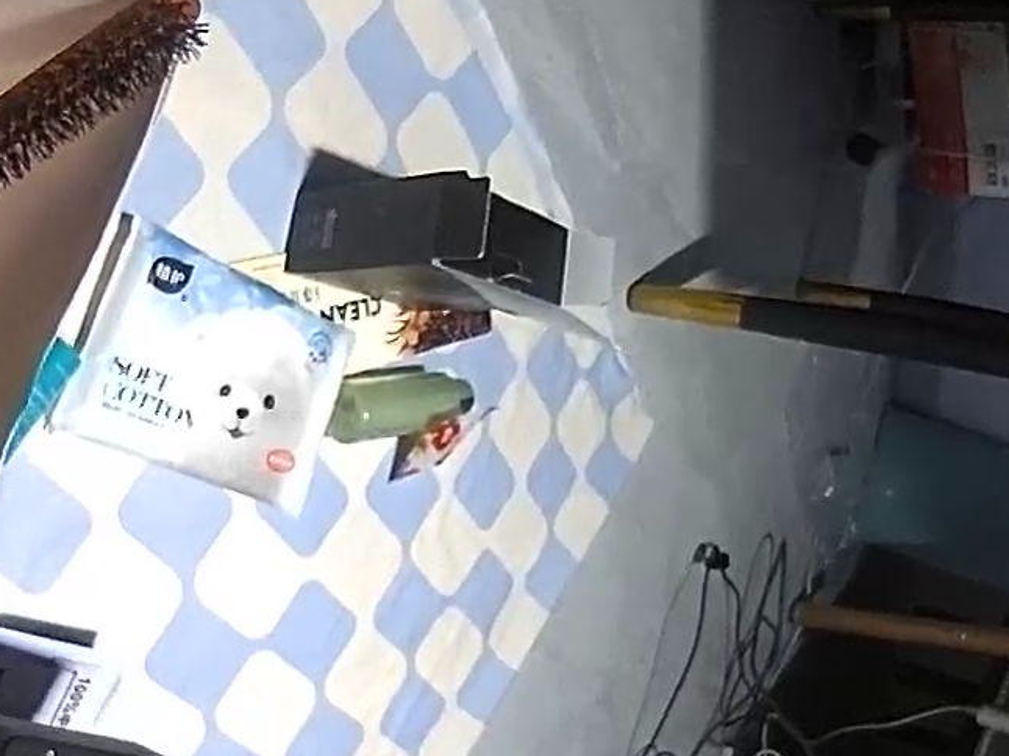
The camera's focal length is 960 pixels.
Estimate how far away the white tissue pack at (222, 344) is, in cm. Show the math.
Actual size ≈ 8.9 cm
Edge pixels: (169, 469), (251, 276)
Apparent size = sqrt((251 - 169)^2 + (469 - 276)^2) = 210 px
Distance = focal length * actual size / apparent size = 960 * 8.9 / 210 = 40.7 cm
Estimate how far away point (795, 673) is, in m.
1.189
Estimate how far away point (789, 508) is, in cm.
106.7
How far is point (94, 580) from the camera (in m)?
0.397
